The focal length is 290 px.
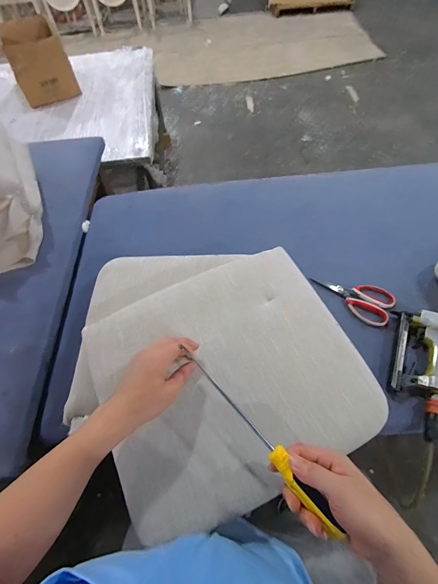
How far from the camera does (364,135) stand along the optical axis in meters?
2.287

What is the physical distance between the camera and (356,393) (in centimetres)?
48.2

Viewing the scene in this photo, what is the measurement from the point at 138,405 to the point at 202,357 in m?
0.147

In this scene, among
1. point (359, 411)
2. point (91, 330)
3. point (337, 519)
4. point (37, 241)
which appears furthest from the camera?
point (37, 241)

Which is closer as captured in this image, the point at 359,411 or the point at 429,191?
the point at 359,411

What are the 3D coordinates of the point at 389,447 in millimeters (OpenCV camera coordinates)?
(639, 585, 1103)

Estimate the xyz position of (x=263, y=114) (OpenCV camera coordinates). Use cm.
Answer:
(39.0, -153.7, 254.2)

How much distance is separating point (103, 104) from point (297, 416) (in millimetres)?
1698

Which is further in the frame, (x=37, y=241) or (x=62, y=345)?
(x=37, y=241)

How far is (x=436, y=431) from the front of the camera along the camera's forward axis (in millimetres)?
523

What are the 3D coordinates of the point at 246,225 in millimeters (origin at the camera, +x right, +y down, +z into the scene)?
(89, -215, 954)

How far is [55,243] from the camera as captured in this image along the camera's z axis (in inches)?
30.60

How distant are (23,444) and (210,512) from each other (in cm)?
36.8

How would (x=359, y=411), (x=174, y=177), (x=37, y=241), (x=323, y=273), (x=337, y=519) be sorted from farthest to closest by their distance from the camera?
(x=174, y=177) → (x=323, y=273) → (x=37, y=241) → (x=359, y=411) → (x=337, y=519)

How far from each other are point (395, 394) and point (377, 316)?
166 mm

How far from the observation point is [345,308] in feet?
2.200

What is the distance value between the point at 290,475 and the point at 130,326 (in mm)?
345

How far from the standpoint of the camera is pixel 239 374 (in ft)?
1.611

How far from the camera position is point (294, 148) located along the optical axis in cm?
221.9

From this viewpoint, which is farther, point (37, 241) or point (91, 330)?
point (37, 241)

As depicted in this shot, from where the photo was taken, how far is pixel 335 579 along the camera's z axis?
17.68 inches

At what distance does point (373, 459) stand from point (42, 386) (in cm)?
118.3

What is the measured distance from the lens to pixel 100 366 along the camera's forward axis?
508 millimetres
